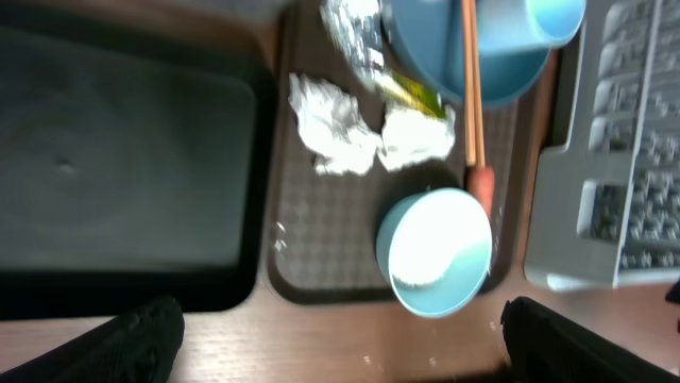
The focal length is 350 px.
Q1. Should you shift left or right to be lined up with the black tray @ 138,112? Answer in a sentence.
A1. In this image, the black tray @ 138,112 sits on the gripper's left.

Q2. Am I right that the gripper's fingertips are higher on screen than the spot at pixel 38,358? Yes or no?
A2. Yes.

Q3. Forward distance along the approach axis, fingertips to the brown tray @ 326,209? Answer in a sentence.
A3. The fingertips would draw level with the brown tray @ 326,209 after a forward move of 208 millimetres.

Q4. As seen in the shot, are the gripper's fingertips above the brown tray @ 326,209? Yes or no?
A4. No.

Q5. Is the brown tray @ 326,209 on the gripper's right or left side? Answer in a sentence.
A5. The brown tray @ 326,209 is positioned to the gripper's left.

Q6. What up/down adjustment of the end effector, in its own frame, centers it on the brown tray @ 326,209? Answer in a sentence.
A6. In the tool frame, the vertical correction needed to align with the brown tray @ 326,209 is 82 millimetres down.

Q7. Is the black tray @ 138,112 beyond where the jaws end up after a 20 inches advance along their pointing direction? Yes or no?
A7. no

